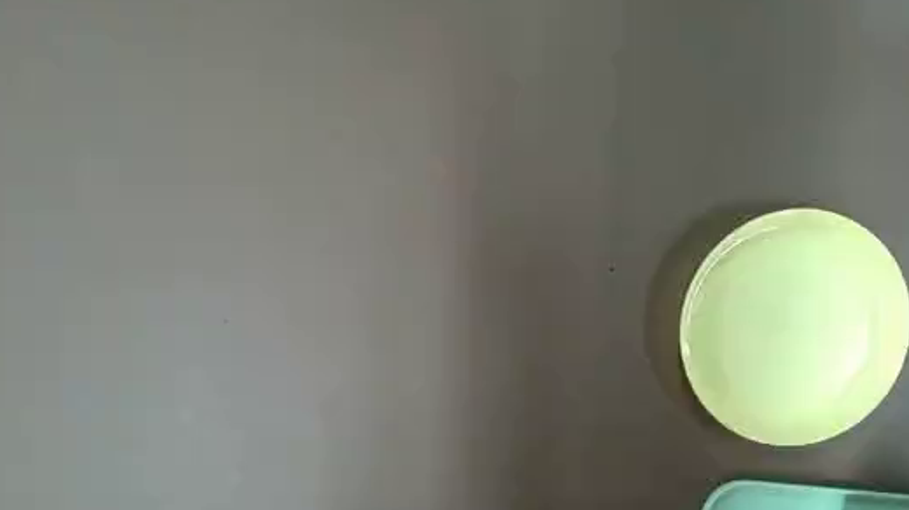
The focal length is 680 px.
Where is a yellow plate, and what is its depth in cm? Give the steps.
Pixel: (797, 308)
Edges: (795, 210), (795, 444)
Apparent size = 444 − 210 = 234 px
Physical size ≈ 18.4 cm
Depth = focal length × physical size / apparent size = 680 × 18.4 / 234 = 53.5 cm
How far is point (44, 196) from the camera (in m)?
0.502
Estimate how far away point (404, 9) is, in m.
0.500
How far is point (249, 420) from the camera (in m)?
0.527
